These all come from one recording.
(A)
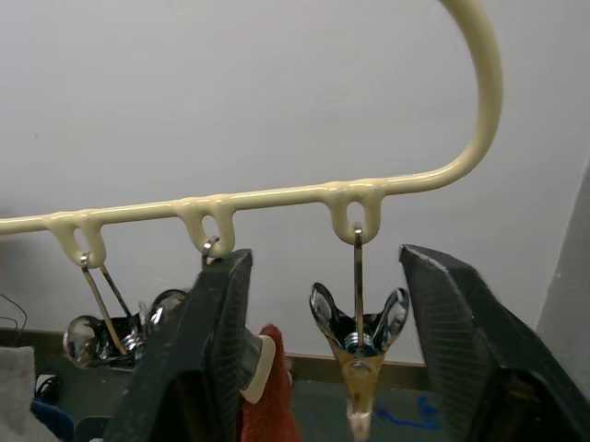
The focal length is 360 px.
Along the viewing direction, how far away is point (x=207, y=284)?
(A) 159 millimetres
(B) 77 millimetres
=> (B) 77 millimetres
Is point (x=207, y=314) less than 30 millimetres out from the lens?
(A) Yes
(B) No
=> (B) No
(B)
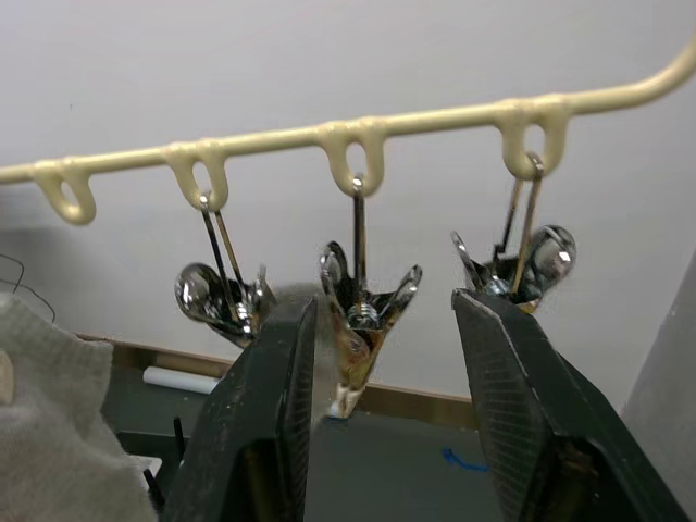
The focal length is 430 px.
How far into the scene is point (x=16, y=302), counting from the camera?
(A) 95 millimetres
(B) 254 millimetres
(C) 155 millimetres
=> (C) 155 millimetres
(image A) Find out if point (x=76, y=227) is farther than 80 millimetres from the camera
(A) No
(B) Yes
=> (B) Yes
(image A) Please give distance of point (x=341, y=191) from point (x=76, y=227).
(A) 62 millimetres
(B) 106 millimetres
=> (B) 106 millimetres
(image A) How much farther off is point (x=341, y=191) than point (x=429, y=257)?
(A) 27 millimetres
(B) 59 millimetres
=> (A) 27 millimetres
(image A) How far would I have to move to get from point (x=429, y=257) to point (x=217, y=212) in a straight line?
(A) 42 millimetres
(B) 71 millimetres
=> (B) 71 millimetres
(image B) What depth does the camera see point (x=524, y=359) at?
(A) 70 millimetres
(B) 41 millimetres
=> (A) 70 millimetres
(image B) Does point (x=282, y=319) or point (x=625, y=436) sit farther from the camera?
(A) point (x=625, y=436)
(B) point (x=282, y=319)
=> (B) point (x=282, y=319)
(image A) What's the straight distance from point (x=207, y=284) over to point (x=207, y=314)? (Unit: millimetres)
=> 10 millimetres.
